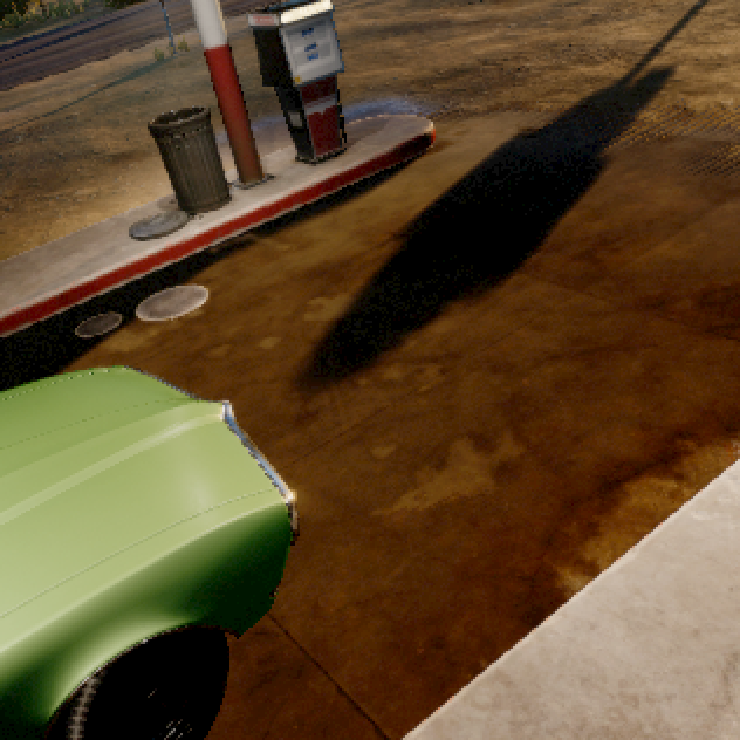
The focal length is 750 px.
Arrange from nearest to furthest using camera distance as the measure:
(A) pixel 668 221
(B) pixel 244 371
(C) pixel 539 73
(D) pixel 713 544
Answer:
1. (D) pixel 713 544
2. (B) pixel 244 371
3. (A) pixel 668 221
4. (C) pixel 539 73

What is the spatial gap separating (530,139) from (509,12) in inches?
271

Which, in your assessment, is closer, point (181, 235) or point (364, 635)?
point (364, 635)

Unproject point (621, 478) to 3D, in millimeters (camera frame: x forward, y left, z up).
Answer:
(3944, -1340, -593)

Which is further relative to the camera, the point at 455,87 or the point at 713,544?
the point at 455,87

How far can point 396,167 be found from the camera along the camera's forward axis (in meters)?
9.07

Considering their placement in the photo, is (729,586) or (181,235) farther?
(181,235)

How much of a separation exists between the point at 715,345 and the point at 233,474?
331 centimetres

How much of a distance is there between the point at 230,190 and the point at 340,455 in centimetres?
511

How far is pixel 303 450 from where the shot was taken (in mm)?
4647

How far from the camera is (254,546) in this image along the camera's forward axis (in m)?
2.86

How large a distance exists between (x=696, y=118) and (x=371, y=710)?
25.9ft

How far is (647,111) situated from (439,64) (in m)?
4.42

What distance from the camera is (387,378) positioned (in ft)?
17.1

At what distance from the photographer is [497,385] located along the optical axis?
16.0ft

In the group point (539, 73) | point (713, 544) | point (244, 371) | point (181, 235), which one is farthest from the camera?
point (539, 73)

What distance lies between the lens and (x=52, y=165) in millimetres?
11519

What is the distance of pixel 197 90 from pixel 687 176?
923 centimetres

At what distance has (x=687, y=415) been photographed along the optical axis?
4.28 m

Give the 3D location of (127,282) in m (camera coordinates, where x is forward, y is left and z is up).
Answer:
(7.57, 2.38, 0.82)

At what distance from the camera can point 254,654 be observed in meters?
3.33

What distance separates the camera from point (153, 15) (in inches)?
880

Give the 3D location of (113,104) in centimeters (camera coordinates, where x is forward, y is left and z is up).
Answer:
(1387, 445, 450)
